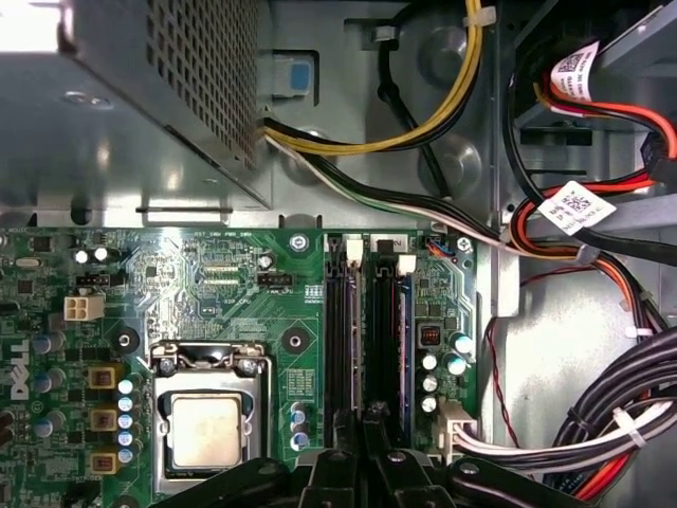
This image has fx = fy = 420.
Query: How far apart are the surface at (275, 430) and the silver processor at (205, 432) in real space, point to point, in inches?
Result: 1.2 in.
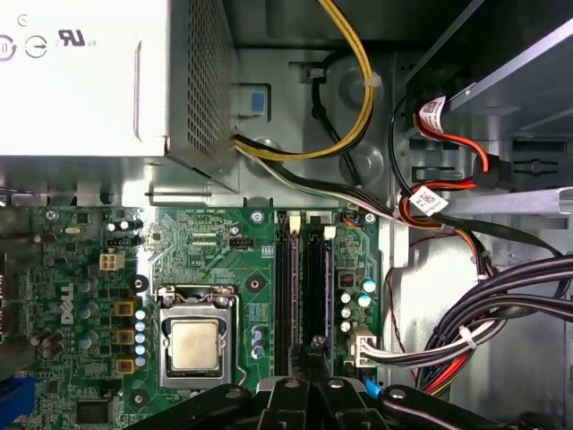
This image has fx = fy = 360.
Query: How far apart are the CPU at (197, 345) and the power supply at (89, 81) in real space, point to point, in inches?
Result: 7.0 in.
